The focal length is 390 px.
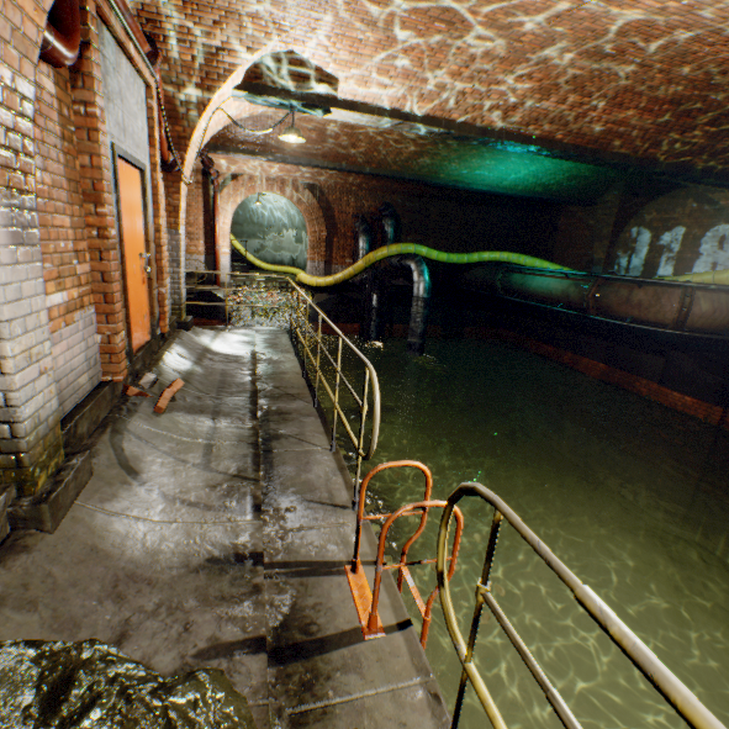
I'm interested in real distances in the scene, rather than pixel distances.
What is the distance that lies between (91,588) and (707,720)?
8.45ft

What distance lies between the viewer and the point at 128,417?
3.74 m

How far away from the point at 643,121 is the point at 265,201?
20.1 m

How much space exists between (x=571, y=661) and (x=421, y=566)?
11.2 feet

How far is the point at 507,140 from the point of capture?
7379 millimetres

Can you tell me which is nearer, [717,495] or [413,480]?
[717,495]

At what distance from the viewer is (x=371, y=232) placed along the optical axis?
16.3 m

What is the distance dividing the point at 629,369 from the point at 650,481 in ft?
10.4

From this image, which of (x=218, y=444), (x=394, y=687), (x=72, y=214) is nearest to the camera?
(x=394, y=687)

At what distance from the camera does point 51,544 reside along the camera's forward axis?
2.22m

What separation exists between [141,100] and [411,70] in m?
3.67

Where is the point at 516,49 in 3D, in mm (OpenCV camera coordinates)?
(1969, -4081, 5105)

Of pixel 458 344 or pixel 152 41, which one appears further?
pixel 458 344

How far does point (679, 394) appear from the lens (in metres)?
10.2

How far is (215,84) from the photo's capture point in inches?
223

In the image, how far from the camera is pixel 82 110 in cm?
320

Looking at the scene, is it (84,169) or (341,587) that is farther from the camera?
(84,169)

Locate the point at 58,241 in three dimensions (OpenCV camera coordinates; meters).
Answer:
(-2.27, -0.92, 2.94)

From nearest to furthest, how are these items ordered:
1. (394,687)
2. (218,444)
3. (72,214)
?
(394,687) < (72,214) < (218,444)

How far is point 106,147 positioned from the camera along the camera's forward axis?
3.44 meters

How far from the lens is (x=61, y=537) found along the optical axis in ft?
7.52

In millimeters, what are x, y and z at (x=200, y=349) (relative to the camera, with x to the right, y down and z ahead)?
(-2776, -251, 6693)

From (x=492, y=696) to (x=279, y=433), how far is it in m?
6.57
